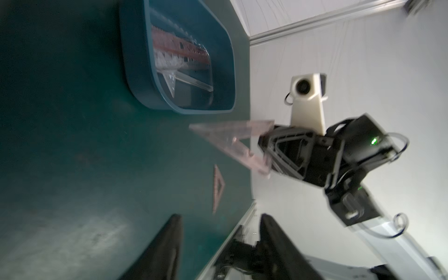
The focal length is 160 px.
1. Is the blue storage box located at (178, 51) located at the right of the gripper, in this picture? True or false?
false
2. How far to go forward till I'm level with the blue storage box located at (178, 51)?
about 0.254 m
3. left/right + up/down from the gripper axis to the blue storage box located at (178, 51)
left by 0.079 m, then up by 0.088 m
